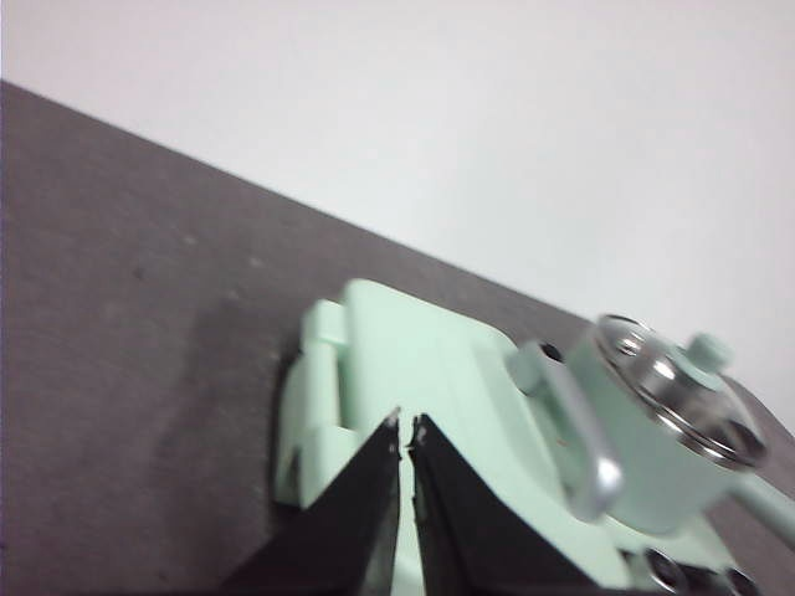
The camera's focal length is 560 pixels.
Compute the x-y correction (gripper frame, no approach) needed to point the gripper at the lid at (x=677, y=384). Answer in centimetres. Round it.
20cm to the right, then 14cm down
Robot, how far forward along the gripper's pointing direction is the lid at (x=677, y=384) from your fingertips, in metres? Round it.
roughly 0.27m
